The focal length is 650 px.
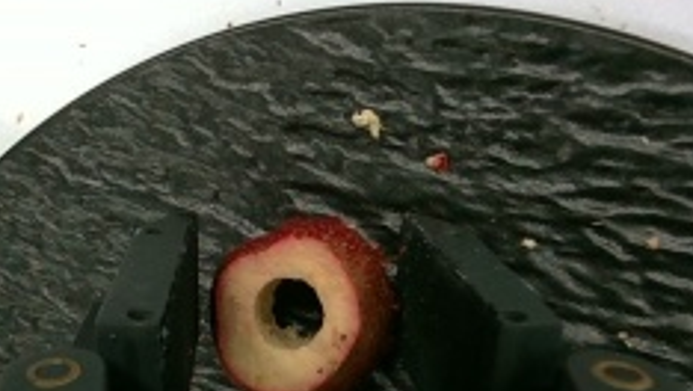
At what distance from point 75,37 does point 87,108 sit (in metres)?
0.043

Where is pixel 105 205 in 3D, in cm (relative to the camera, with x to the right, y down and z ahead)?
(-4.7, 0.2, 12.1)

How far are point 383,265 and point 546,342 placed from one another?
0.124ft

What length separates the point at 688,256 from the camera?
0.106 m

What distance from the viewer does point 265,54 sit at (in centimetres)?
11.9

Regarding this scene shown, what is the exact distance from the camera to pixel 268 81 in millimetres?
119

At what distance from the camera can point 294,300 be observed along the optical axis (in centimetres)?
9.1

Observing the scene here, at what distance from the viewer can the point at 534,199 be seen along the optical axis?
11.1 centimetres

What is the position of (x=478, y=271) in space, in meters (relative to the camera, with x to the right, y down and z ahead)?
(0.015, 0.009, 0.079)

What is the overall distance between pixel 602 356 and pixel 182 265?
50 mm

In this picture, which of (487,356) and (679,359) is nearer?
(487,356)

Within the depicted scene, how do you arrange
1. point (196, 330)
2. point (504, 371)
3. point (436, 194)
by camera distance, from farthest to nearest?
point (436, 194) → point (196, 330) → point (504, 371)

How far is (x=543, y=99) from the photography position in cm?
11.2

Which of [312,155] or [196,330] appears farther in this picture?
[312,155]

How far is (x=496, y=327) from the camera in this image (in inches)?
2.73

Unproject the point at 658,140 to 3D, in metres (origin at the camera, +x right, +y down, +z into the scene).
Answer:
(0.047, -0.008, 0.108)

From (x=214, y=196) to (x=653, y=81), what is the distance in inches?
2.94

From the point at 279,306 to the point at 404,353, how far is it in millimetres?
29

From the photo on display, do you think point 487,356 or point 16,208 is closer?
point 487,356

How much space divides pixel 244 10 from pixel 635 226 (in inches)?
3.62

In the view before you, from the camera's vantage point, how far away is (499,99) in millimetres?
113

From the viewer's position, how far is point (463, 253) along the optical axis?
0.084 metres

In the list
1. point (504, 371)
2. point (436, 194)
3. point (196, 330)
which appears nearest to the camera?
point (504, 371)
